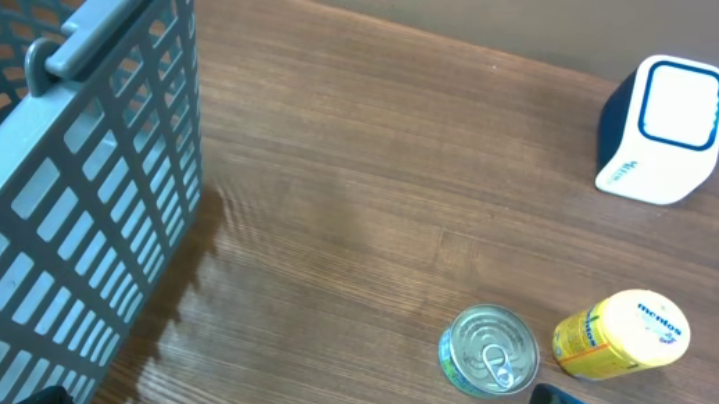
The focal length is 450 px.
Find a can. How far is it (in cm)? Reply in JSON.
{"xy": [623, 338], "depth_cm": 32.4}
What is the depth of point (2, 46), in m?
0.396
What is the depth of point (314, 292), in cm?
42.3
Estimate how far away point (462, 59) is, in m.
0.561
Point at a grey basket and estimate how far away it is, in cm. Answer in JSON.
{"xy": [25, 258], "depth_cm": 19.5}
